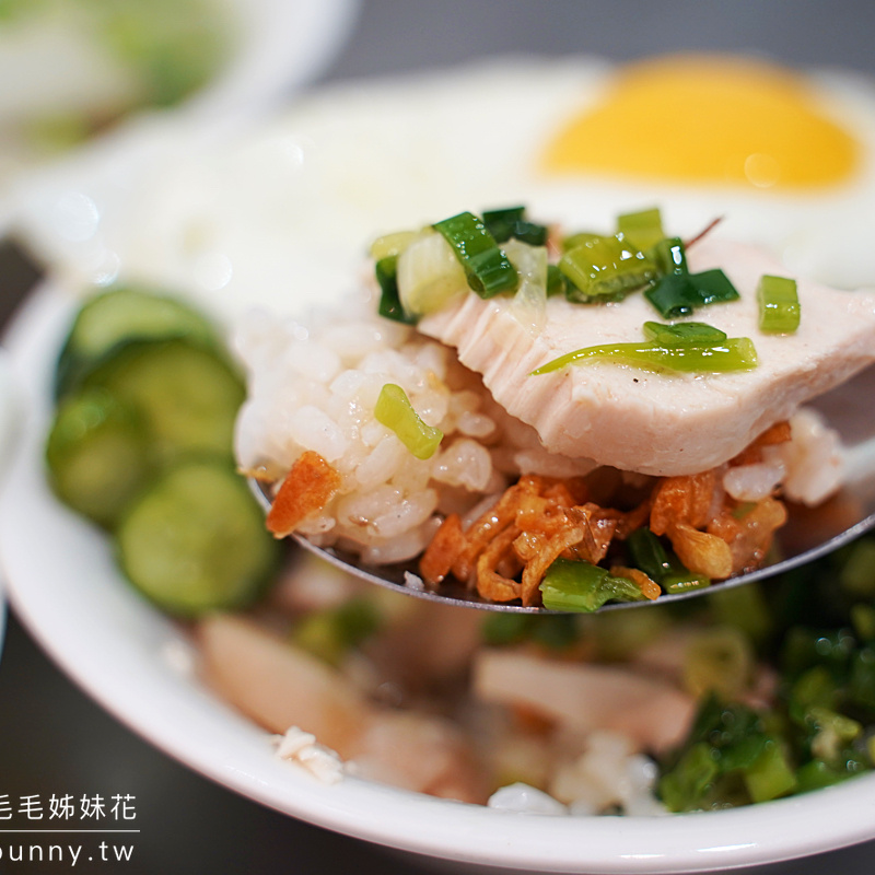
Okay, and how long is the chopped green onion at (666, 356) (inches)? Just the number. 0.8
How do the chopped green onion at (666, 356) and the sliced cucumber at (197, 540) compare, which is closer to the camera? chopped green onion
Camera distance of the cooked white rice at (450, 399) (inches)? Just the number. 4.0
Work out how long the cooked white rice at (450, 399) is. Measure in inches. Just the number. 2.2
